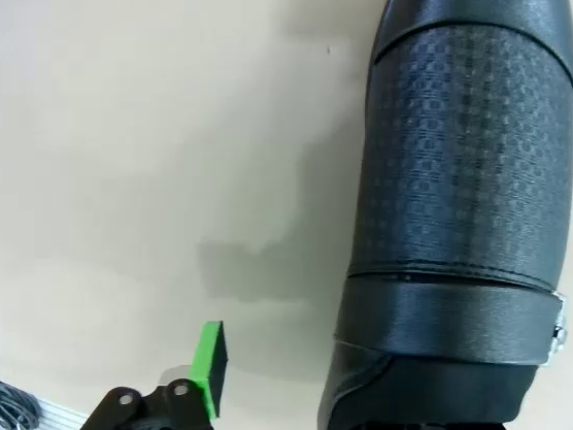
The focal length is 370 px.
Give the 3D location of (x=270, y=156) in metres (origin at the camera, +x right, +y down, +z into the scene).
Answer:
(-0.007, -0.025, 0.158)

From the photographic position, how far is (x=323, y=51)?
0.450 feet

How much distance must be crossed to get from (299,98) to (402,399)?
115mm

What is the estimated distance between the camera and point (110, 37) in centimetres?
13.5

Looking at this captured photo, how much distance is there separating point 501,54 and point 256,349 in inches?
7.52

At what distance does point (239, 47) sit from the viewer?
138mm

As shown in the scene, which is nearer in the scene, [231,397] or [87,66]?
[87,66]

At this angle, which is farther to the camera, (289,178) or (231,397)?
(231,397)

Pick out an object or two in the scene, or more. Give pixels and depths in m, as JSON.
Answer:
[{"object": "shoe", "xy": [468, 185], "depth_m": 0.090}]

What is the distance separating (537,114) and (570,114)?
24 millimetres

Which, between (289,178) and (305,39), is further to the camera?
(289,178)

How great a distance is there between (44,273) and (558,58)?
266 mm

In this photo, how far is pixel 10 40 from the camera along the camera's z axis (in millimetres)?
131

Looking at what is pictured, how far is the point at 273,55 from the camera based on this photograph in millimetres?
139

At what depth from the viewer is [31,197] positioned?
0.169 metres

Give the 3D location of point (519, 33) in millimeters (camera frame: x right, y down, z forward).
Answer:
(67, -53, 85)

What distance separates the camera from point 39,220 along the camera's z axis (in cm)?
17.5

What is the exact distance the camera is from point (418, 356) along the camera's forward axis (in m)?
0.091
